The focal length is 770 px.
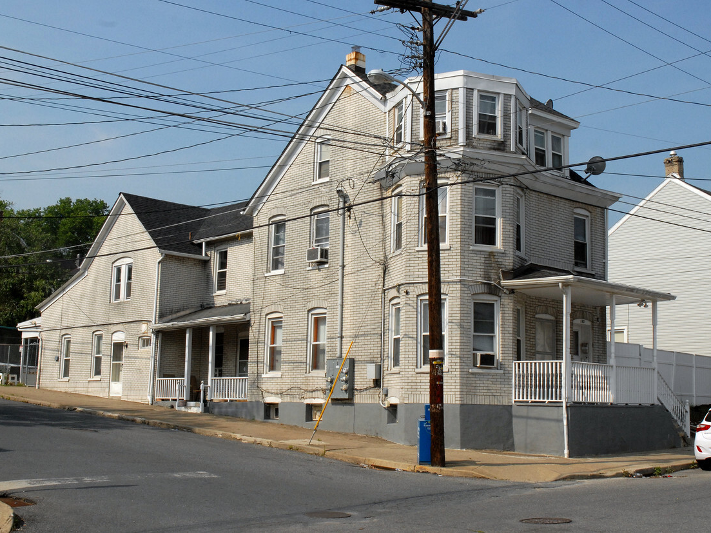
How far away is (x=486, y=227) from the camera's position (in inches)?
791

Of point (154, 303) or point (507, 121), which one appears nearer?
point (507, 121)

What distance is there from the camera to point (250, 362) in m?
25.6

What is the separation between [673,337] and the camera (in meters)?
32.3

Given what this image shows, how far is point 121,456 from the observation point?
50.2 feet

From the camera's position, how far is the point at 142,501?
10.9 m

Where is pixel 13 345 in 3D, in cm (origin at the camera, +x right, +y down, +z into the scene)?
(-1723, 400, 3900)

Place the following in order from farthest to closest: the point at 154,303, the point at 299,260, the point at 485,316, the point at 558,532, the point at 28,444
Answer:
1. the point at 154,303
2. the point at 299,260
3. the point at 485,316
4. the point at 28,444
5. the point at 558,532

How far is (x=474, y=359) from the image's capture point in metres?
19.3

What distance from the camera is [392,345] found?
20.6 m

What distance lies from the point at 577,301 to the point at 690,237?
1321 centimetres

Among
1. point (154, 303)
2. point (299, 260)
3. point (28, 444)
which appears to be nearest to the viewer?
point (28, 444)

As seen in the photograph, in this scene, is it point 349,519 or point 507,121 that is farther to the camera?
point 507,121

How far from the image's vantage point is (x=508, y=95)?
20.6 meters

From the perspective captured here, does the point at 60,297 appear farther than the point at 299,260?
Yes

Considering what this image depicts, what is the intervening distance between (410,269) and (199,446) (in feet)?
22.5

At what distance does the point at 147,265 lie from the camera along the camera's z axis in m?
30.1

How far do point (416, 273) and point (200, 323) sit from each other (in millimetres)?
9967

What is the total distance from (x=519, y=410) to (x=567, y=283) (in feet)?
11.0

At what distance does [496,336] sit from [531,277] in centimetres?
172

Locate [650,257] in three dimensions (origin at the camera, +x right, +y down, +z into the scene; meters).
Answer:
(12.97, -0.40, 33.78)

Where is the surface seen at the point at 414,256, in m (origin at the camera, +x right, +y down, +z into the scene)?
(1.53, -0.27, 20.08)

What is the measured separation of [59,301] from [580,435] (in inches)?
998
